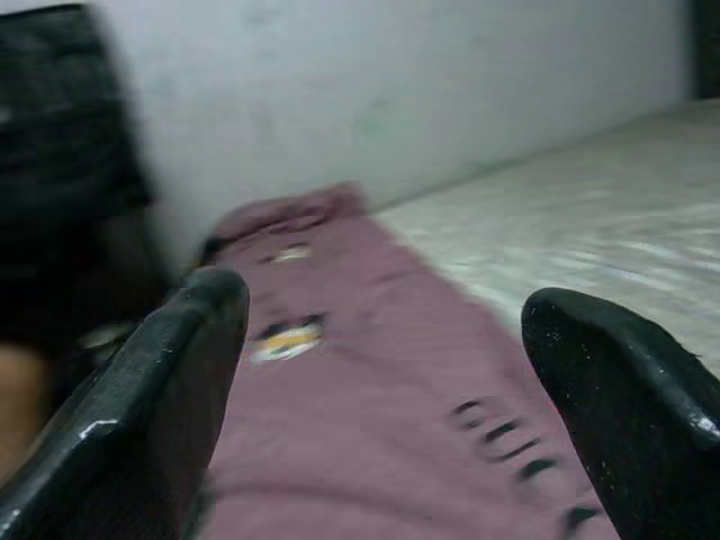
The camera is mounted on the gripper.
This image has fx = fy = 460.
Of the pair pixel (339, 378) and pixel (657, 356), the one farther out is pixel (339, 378).
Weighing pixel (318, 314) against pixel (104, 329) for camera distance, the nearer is pixel (318, 314).
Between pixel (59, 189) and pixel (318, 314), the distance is 56.8 centimetres.
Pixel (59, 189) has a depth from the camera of 86.2 centimetres.
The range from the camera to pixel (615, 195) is 92.1 centimetres.
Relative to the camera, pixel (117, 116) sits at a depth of 96.0 centimetres.
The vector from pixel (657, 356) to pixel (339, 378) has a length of 47.7 centimetres.
